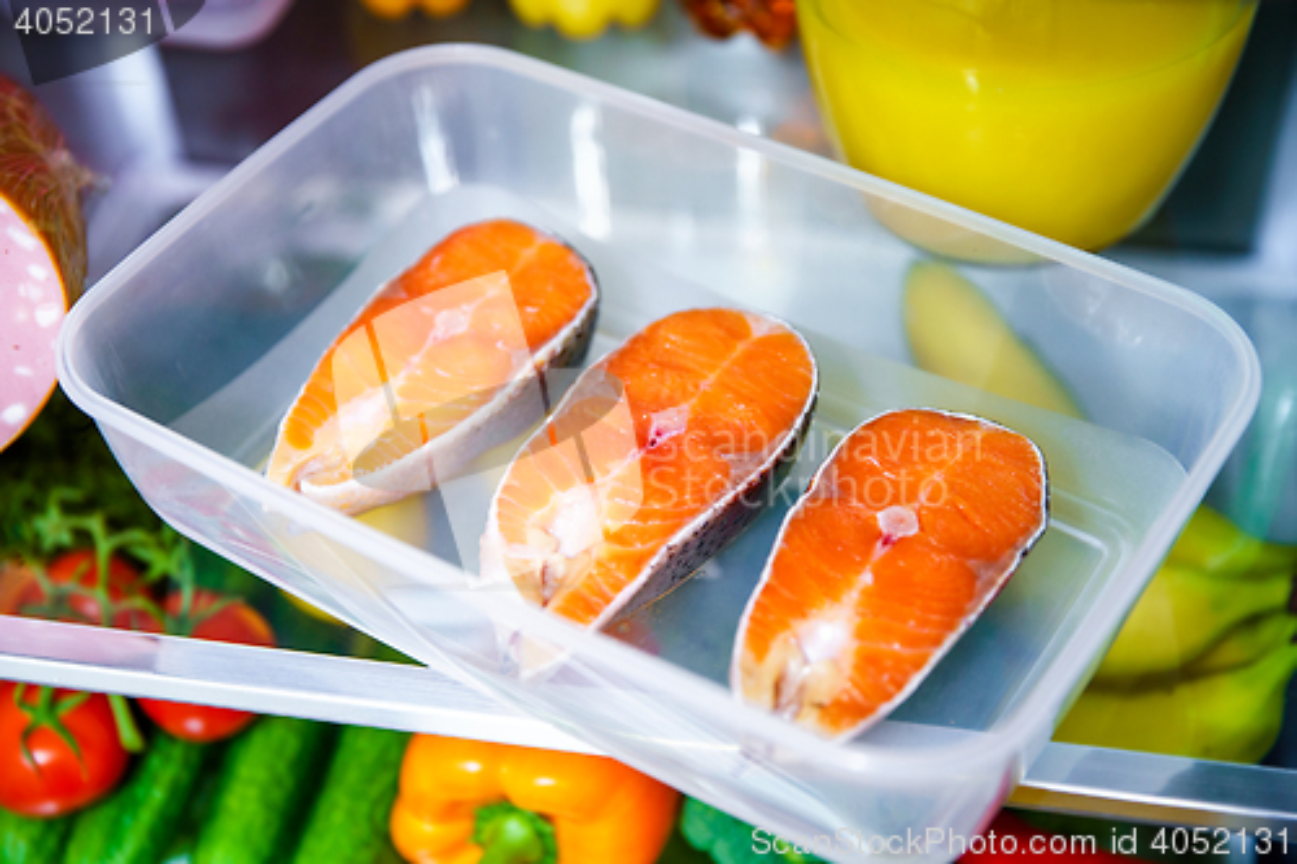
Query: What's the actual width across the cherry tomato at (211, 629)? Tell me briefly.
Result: Close to 0.044 m.
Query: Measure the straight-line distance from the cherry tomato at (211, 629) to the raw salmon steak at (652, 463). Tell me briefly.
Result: Looks like 0.141 m.
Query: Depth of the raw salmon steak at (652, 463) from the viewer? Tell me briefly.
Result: 0.491 m, roughly.
